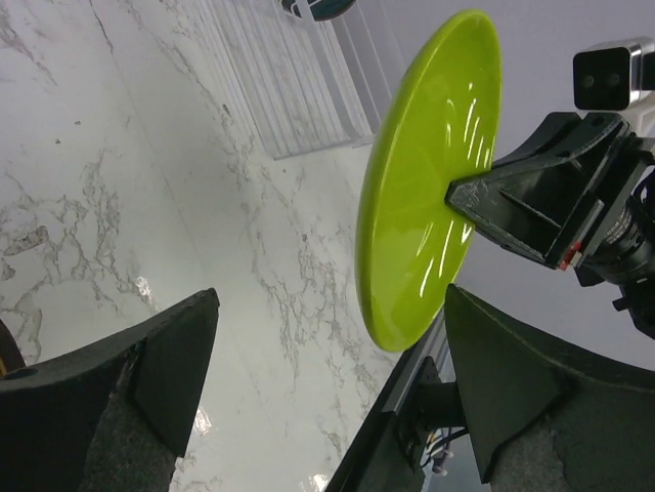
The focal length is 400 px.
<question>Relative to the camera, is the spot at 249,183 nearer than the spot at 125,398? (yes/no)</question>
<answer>No.</answer>
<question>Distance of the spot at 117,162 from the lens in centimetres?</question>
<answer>About 29.0cm.</answer>
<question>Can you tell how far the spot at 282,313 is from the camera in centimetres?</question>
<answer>About 40.4cm.</answer>
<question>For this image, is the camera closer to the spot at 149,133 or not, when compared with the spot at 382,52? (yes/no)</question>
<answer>Yes.</answer>
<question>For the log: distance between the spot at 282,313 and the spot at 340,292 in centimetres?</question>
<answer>About 12.0cm.</answer>
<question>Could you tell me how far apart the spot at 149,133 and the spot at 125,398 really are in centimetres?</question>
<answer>About 28.8cm.</answer>
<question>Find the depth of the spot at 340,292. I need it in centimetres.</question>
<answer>About 50.7cm.</answer>
